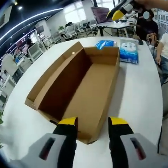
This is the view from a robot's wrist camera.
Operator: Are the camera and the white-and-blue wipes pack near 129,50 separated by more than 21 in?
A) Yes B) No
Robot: B)
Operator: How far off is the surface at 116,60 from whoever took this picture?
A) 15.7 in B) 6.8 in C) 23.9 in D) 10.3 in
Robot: D)
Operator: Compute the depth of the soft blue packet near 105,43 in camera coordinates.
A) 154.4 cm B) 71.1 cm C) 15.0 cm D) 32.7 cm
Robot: D)
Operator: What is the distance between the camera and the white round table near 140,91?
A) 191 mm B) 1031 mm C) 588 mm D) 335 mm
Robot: A)
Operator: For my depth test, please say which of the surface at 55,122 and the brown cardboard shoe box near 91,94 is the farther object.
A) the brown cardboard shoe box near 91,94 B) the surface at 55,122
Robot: A)
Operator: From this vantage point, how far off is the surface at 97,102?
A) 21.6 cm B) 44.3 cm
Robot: A)
